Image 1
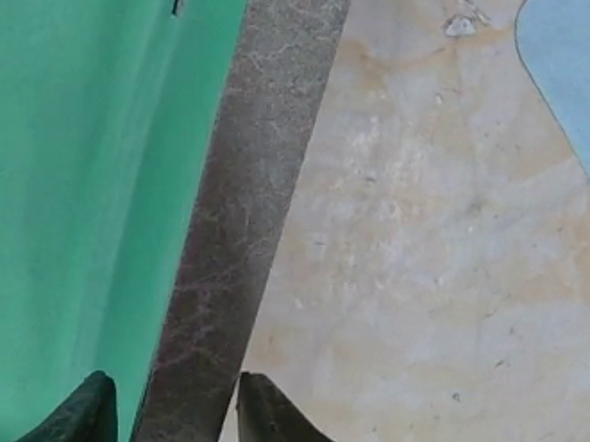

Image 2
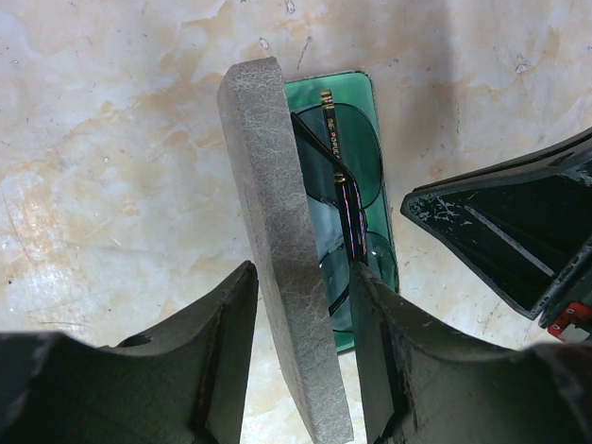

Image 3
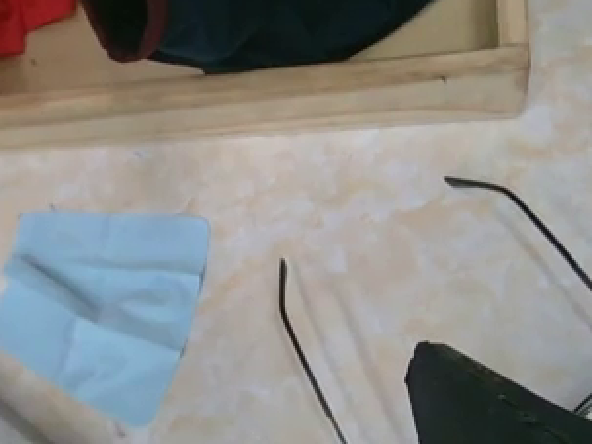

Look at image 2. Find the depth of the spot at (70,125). That's 18.3 cm.
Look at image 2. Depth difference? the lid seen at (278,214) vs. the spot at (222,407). Around 3.7 cm, I think.
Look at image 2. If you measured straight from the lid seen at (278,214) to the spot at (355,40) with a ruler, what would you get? Close to 13.4 cm.
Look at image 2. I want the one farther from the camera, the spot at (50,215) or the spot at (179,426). That's the spot at (50,215).
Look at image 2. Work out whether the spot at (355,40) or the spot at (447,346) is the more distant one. The spot at (355,40) is the farther one.
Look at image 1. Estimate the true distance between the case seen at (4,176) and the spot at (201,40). I'd say 7.7 cm.
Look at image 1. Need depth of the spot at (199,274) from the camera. Somewhere near 11.8 cm.
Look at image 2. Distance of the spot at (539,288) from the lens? Maybe 14.7 cm.
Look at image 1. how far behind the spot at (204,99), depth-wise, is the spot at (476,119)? It's 8.2 cm farther away.
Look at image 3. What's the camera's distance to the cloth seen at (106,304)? Looks like 46.4 cm.
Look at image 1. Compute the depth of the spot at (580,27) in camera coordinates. 20.3 cm, roughly.
